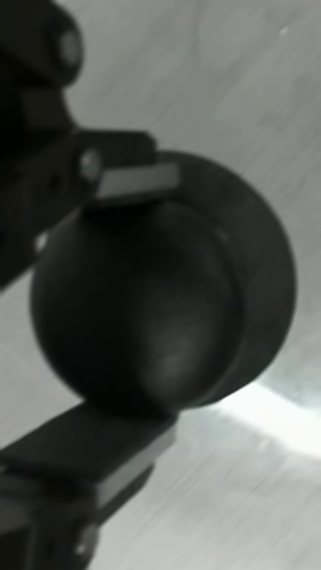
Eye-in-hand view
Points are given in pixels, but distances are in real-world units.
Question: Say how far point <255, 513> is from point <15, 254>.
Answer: A string stretched from point <255, 513> to point <15, 254> would measure 36.9cm.

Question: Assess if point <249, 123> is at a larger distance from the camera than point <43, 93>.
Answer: Yes

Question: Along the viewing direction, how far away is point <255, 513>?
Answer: The depth of point <255, 513> is 44.2cm.

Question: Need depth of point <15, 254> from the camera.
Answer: The depth at point <15, 254> is 10.2cm.

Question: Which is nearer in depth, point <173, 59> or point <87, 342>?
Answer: In the comparison between point <173, 59> and point <87, 342>, the closer to the camera is point <87, 342>.

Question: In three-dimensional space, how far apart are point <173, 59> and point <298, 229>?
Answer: distance from point <173, 59> to point <298, 229> is roughly 13.0cm

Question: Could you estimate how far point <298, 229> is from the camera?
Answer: The picture puts point <298, 229> at a depth of 43.4cm.

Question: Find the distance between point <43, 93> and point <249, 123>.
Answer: The actual distance between point <43, 93> and point <249, 123> is close to 33.9cm.

